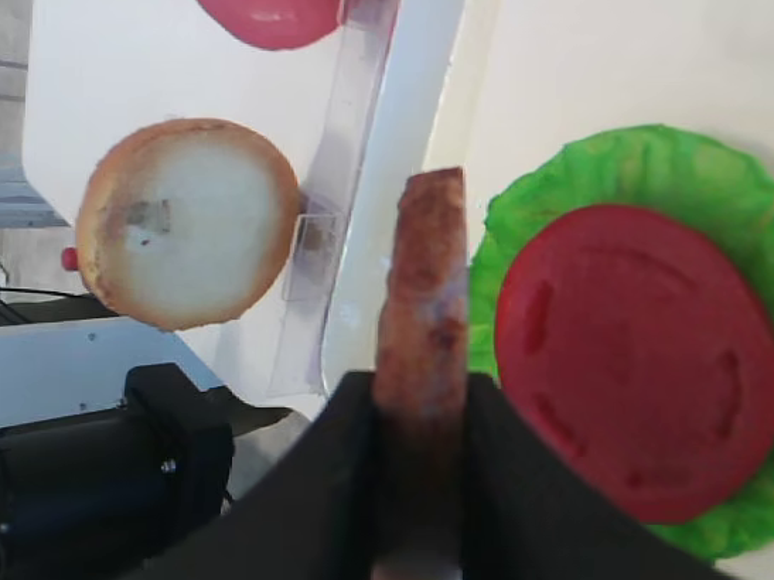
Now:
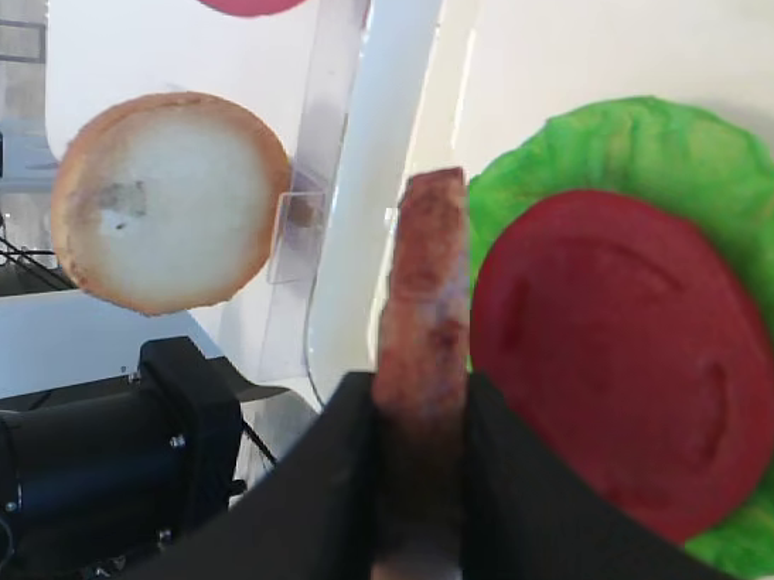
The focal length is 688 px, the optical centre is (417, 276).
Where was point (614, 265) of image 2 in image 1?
[633, 269]
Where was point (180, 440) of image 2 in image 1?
[171, 465]
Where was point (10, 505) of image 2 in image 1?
[3, 527]
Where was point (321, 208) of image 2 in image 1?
[332, 231]
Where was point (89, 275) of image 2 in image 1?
[113, 288]
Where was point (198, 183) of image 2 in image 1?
[218, 205]
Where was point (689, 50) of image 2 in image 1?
[688, 86]
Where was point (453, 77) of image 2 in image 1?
[466, 109]
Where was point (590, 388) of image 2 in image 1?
[611, 381]
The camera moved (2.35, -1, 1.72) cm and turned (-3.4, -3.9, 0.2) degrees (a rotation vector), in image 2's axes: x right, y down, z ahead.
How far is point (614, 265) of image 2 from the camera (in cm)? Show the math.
Same point in image 1: (633, 269)
Lens distortion: small
Corrected for the turn = (633, 269) rotated by (3.4, 3.9, -0.2) degrees = (686, 227)
Shift in x = 686 - 614 = 72 px
Pixels from centre = 686 - 417 = 269 px
Depth = (focal length * move right - pixels from centre * move ahead) / shift = (688 * 2.35 - 269 * 1.72) / 72 = (1616.8 - 462.68) / 72 = 1154.12 / 72 = 16.0 cm
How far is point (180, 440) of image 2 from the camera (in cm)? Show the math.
Same point in image 1: (171, 465)
Lens distortion: small
Corrected for the turn = (171, 465) rotated by (3.4, 3.9, -0.2) degrees = (226, 419)
Shift in x = 226 - 180 = 46 px
Pixels from centre = 226 - 417 = -191 px
Depth = (focal length * move right - pixels from centre * move ahead) / shift = (688 * 2.35 - (-191) * 1.72) / 46 = (1616.8 - (-328.52)) / 46 = 1945.32 / 46 = 42.3 cm
